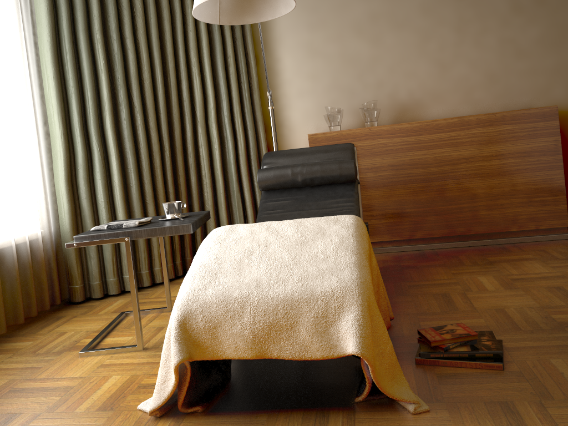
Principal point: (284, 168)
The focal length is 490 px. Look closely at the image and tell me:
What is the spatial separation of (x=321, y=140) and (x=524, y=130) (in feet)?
4.46

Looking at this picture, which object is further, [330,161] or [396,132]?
[396,132]

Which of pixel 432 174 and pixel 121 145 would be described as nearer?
pixel 121 145

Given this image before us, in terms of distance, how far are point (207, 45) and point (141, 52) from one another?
50cm

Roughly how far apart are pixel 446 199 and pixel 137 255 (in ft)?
6.93

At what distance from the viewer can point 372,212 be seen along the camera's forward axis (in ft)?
11.4

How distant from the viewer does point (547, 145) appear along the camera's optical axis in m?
3.26

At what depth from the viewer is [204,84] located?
358cm

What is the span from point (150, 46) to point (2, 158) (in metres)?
1.24

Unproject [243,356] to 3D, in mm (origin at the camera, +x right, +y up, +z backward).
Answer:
(-117, -549, -1430)

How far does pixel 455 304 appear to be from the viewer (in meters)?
2.25

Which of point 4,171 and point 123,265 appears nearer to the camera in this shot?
point 4,171

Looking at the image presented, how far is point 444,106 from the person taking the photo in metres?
3.78

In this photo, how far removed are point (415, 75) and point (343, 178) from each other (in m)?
1.49

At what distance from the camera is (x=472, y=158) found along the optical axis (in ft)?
11.0

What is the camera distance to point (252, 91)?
3.77 m

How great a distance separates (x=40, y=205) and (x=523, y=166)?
308 centimetres

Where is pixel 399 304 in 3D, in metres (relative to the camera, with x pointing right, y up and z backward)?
(0.55, -0.65, -2.34)

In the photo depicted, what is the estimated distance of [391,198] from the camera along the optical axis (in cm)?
344

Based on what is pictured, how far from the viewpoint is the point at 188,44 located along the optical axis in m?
3.50

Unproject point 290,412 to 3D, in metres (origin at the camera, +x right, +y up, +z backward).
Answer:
(0.02, -0.73, -1.47)

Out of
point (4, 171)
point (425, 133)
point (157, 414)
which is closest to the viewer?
point (157, 414)

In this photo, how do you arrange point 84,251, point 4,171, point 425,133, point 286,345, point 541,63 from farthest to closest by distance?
point 541,63 > point 425,133 > point 84,251 > point 4,171 > point 286,345
